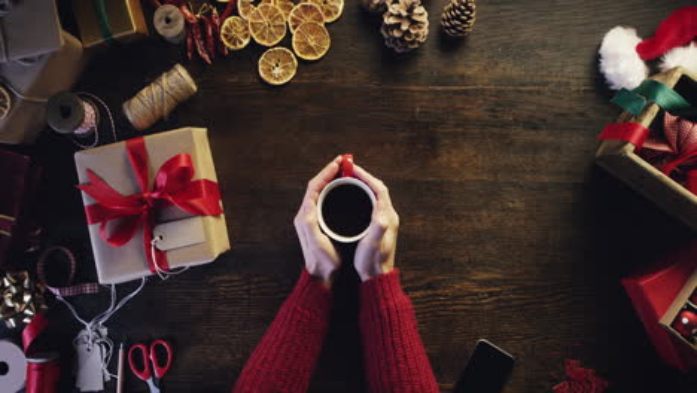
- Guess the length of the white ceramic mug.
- About 12.2cm.
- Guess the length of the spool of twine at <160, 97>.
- About 12.5cm.
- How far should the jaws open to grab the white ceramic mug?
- About 7.7cm.
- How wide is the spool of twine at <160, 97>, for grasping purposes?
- About 5.6cm.
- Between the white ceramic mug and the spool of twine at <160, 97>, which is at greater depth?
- The spool of twine.
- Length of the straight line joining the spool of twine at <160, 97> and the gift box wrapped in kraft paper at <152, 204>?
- About 18.6cm.
